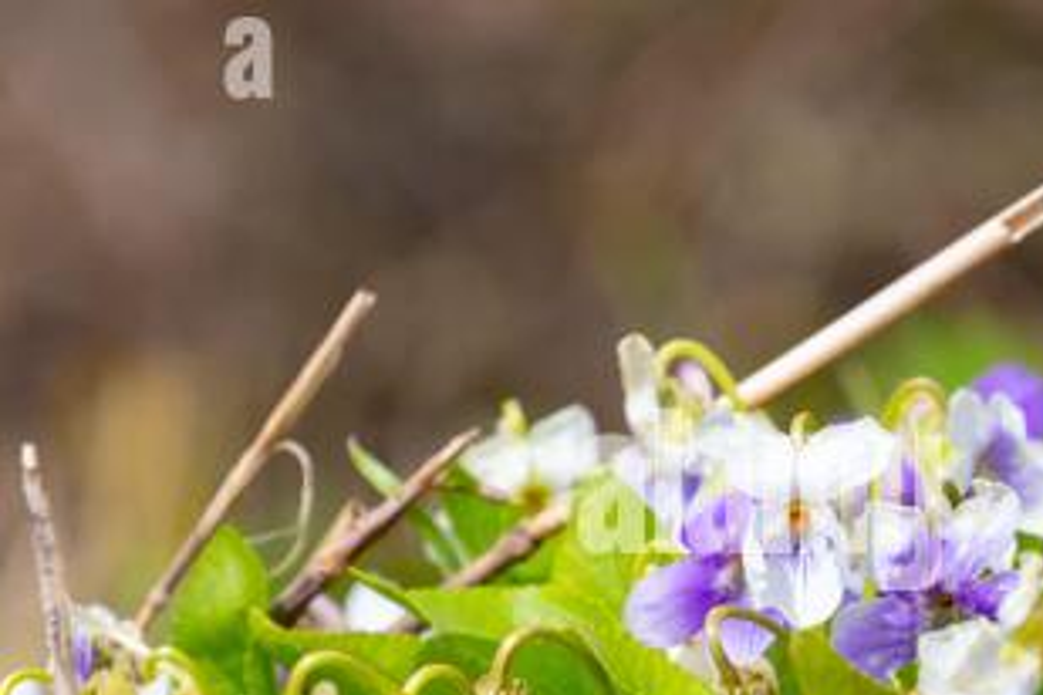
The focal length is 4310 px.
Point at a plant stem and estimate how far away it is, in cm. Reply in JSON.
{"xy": [59, 656], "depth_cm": 35.1}
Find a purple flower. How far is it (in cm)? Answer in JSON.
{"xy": [929, 578], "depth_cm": 37.1}
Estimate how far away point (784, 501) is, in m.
0.372
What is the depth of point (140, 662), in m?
0.388
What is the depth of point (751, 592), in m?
0.370
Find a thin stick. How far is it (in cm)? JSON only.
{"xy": [811, 355], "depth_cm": 42.6}
